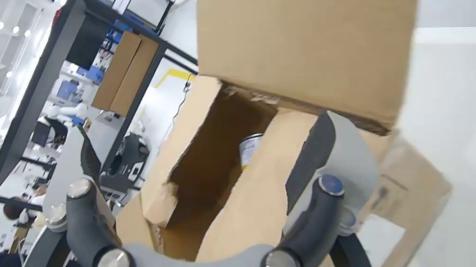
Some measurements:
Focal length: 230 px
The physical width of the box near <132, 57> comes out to 4.7 inches.
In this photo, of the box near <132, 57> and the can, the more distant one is the box.
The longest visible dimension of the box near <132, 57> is 11.2 inches.
